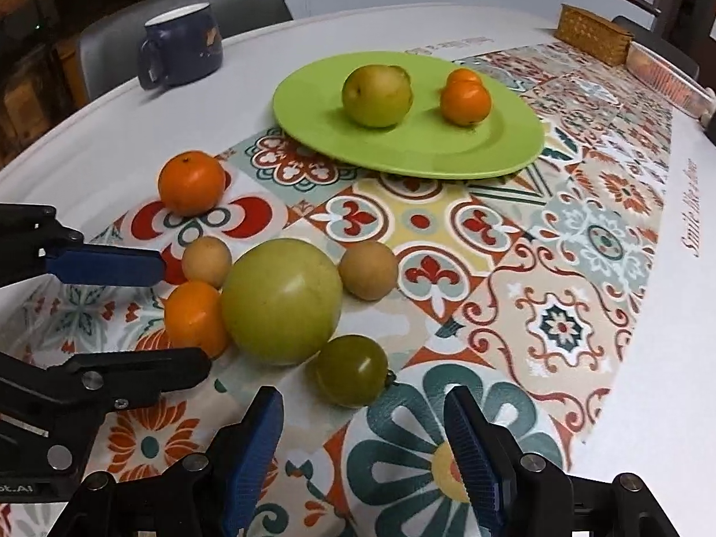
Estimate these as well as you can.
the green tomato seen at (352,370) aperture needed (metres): 0.031
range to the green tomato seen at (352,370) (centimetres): 12.7
